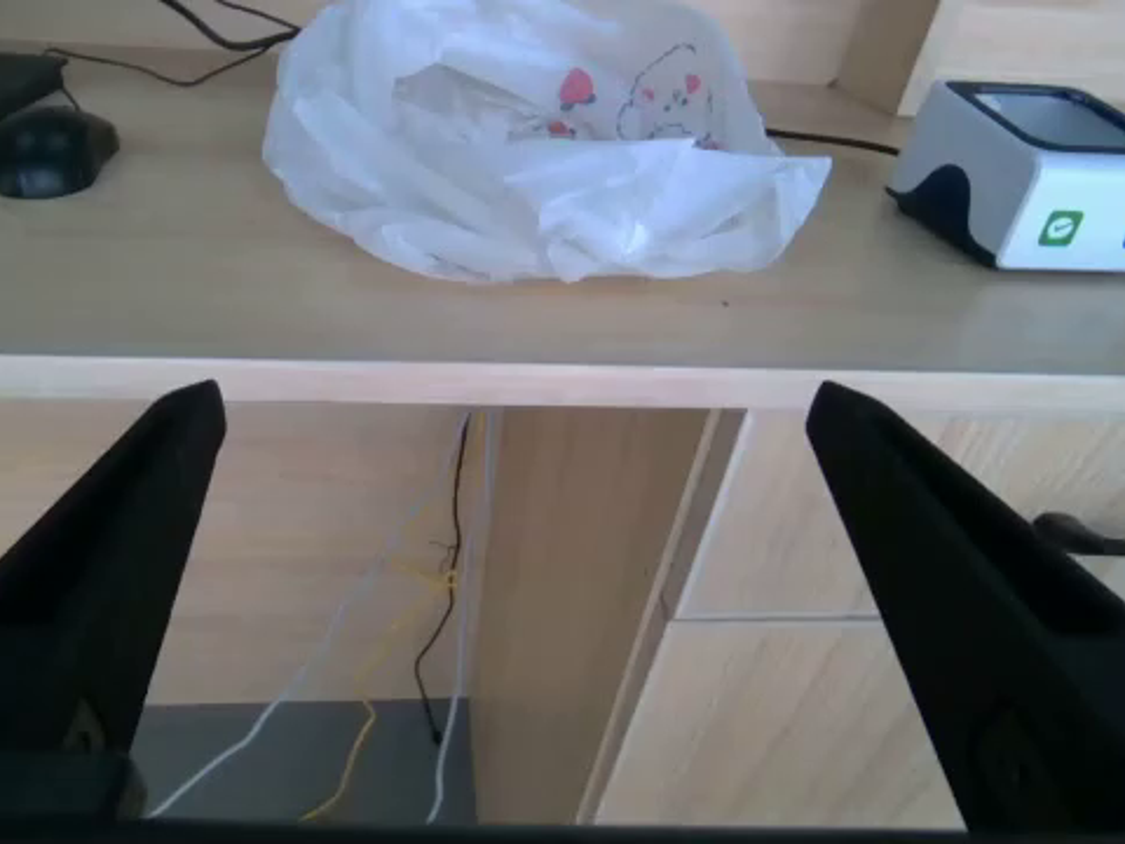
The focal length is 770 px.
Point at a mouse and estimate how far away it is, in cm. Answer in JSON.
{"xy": [52, 144], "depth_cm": 36.3}
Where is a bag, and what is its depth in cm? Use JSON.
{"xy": [556, 177], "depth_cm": 24.4}
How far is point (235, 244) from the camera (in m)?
0.335
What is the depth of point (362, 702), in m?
1.082
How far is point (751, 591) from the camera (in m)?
0.357
